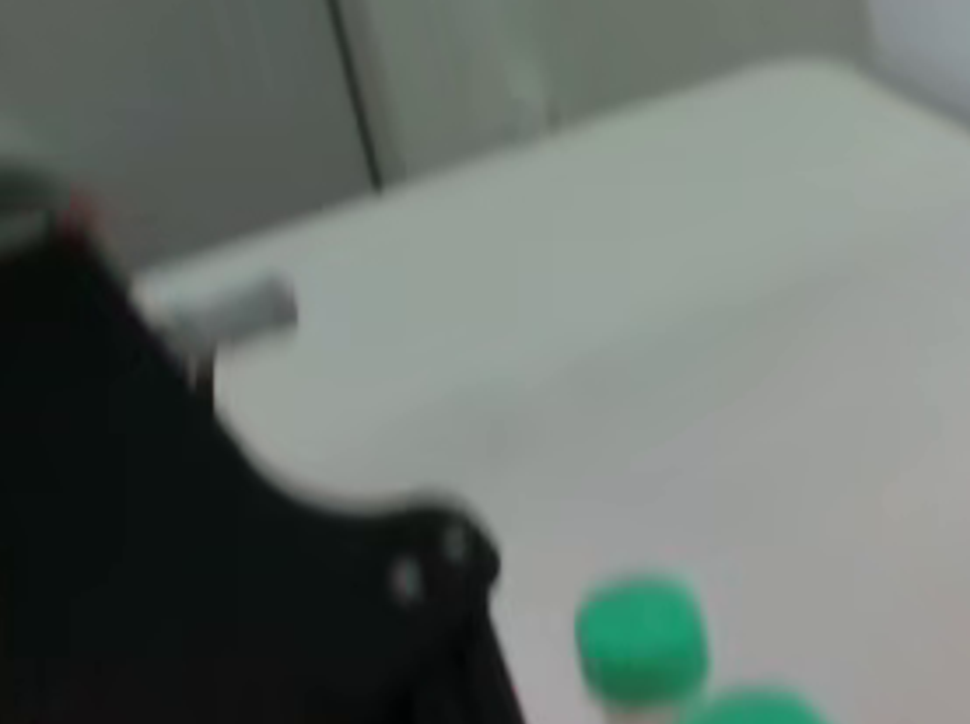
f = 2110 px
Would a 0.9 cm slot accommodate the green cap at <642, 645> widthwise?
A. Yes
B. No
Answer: B. No
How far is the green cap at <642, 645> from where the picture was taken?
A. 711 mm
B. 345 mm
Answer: B. 345 mm
